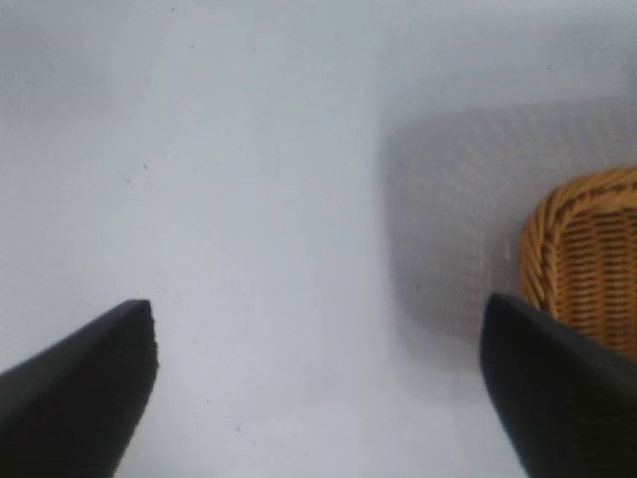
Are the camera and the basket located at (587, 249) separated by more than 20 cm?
yes
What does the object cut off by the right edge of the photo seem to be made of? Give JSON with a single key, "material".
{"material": "wicker"}
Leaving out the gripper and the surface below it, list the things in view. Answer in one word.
Basket
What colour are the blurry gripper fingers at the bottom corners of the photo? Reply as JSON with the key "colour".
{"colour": "black"}
